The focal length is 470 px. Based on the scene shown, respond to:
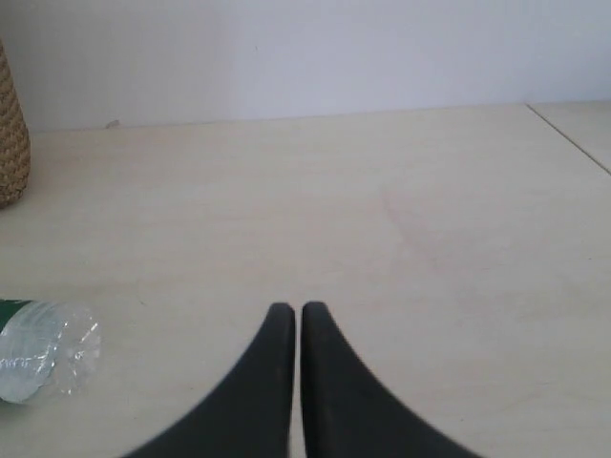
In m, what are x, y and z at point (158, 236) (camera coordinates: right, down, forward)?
(-0.137, 0.027, 0.447)

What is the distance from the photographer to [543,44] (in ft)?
2.06

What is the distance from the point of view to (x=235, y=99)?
2.132 ft

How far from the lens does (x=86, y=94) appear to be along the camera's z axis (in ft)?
2.08

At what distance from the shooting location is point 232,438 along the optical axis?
0.06 m

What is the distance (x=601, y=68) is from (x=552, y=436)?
0.57 meters

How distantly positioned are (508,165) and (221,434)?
0.53 m

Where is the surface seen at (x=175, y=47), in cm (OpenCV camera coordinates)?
(-16.4, -20.5, 60.4)

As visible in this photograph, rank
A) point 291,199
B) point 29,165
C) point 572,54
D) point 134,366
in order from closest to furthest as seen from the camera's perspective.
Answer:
point 134,366 < point 291,199 < point 29,165 < point 572,54

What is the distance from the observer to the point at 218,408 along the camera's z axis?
0.07 m

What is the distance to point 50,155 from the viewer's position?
0.60 metres

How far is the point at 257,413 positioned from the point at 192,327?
296 millimetres

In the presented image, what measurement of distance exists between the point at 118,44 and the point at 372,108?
1.129 feet

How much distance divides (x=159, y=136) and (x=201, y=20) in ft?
0.53

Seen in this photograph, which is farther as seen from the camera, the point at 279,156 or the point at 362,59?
the point at 362,59

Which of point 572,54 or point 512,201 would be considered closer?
point 512,201

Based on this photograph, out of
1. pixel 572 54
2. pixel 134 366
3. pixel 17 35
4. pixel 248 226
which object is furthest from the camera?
pixel 572 54

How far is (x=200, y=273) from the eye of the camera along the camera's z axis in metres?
0.40

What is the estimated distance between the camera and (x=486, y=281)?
37.6 centimetres

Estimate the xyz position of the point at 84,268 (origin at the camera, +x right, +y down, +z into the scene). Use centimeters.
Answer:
(-19.0, 5.3, 41.2)

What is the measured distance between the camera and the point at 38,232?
46.0 cm

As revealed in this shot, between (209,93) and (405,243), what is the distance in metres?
0.36

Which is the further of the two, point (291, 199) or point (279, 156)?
point (279, 156)
